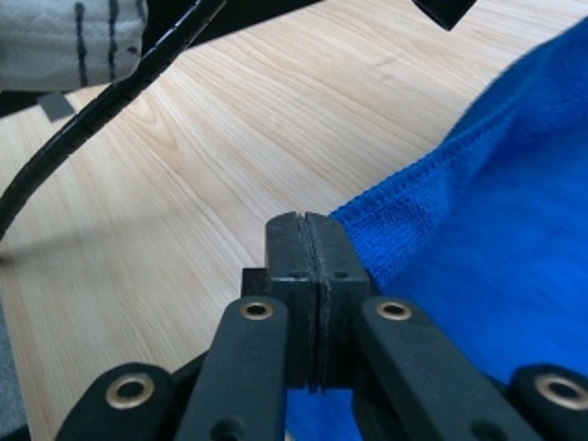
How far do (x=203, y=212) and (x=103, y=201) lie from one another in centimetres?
6.7

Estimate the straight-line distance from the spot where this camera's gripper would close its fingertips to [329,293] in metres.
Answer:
0.04

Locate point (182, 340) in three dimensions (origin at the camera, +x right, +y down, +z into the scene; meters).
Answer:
(-0.050, 0.054, 0.177)

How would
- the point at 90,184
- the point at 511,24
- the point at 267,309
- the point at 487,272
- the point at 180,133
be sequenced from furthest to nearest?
1. the point at 511,24
2. the point at 180,133
3. the point at 90,184
4. the point at 487,272
5. the point at 267,309

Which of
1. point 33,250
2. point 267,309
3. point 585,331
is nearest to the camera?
point 267,309

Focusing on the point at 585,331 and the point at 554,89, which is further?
the point at 554,89

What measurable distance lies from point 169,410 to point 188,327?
5.29 inches

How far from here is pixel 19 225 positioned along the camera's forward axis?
0.23 metres

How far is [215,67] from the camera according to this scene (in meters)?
0.35

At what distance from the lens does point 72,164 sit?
0.882ft

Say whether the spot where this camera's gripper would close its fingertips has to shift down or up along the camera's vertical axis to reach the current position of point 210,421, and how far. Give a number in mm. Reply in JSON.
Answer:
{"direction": "down", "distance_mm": 17}

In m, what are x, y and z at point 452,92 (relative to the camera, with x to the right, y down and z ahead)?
(0.117, -0.094, 0.302)

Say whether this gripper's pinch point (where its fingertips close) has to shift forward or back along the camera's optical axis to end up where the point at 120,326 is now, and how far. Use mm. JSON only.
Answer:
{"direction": "forward", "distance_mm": 70}

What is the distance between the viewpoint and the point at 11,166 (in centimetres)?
27.1

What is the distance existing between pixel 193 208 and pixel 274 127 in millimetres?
91

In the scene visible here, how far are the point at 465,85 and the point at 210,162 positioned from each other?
0.20m

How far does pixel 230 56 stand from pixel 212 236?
0.724ft

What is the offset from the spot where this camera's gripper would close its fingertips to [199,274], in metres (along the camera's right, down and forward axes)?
(-0.049, 0.021, 0.088)

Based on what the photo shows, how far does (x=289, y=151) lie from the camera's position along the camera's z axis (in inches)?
10.43

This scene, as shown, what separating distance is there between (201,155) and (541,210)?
0.662 ft

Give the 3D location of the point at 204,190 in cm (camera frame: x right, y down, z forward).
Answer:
(-5.5, -1.9, 24.4)

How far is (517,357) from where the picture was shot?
16.2 cm

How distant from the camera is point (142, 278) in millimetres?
201

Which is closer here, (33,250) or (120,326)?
(120,326)

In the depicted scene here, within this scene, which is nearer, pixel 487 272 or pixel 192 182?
pixel 487 272

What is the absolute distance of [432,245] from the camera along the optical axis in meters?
0.20

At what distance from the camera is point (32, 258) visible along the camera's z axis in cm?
21.3
